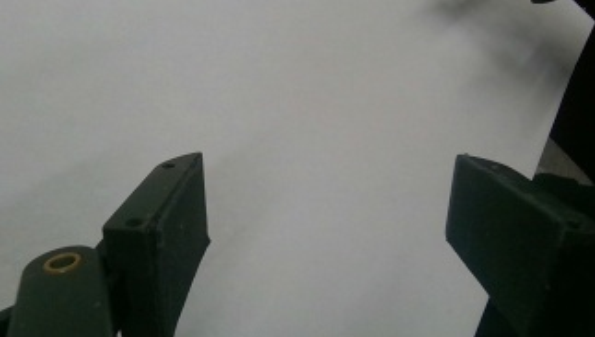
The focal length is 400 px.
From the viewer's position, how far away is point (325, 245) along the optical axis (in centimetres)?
17.8

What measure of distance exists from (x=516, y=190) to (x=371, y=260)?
0.110 meters

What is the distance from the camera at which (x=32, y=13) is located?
0.169m

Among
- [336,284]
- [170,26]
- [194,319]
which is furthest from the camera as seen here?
[170,26]

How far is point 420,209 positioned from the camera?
0.215 meters

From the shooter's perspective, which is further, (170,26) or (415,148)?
(415,148)

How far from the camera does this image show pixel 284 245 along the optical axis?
169mm

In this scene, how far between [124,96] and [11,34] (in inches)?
1.97

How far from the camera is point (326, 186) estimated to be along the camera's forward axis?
7.65 inches

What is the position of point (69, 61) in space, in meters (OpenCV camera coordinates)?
(-0.096, -0.045, 0.166)

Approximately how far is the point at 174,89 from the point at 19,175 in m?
0.072

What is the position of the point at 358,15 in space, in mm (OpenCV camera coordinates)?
(41, -105, 277)

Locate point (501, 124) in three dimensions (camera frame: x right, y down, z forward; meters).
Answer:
(0.147, -0.032, 0.291)

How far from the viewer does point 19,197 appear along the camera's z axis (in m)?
0.134

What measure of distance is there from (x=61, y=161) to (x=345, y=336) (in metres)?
0.130

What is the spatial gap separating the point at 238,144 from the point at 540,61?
0.322 m

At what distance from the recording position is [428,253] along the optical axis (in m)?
0.202

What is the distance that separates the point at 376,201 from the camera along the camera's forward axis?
20.4cm

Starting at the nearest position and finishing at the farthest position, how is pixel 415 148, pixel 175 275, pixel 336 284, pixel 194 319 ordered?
1. pixel 175 275
2. pixel 194 319
3. pixel 336 284
4. pixel 415 148

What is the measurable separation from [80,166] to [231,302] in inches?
3.01

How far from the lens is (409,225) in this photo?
20.6 centimetres

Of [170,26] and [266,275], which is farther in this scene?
[170,26]
